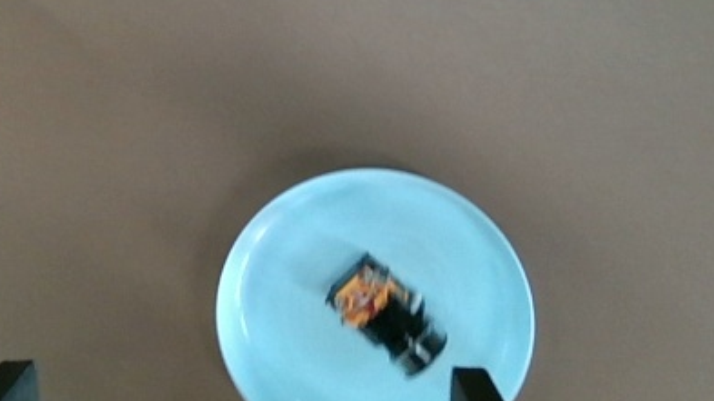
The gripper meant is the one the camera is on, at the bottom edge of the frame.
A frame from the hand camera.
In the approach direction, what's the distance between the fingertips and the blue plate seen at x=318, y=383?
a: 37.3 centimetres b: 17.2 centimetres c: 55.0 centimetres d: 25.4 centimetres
d: 25.4 centimetres
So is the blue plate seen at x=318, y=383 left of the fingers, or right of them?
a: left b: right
b: right
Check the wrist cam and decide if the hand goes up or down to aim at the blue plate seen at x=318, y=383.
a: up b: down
b: down
